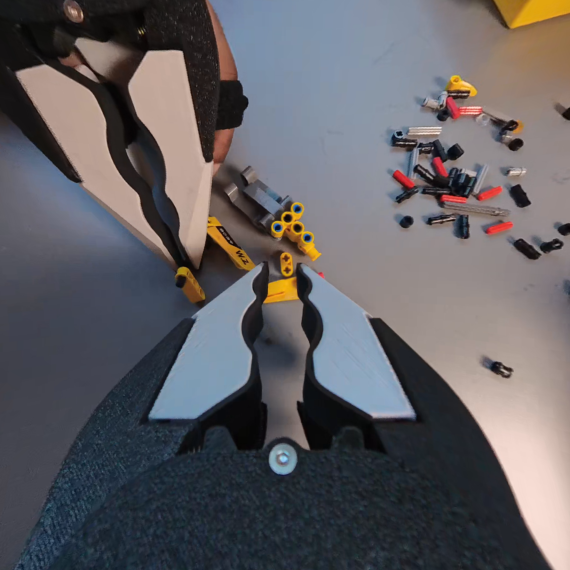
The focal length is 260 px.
Looking at this photo, what's the depth of the red pin seen at (403, 179)? (Unit: metres)
Answer:
0.176
Give me the range from the camera to the yellow connector seen at (190, 284). (Unit: metres)
Answer:
0.149
Depth of the spot at pixel (244, 172) from the viewer? (Unit: metres)
Answer:
0.165
How do the yellow box seen at (544, 1) and the small yellow two-hole beam seen at (286, 263) compare, which is closer to the camera?
Answer:
small yellow two-hole beam
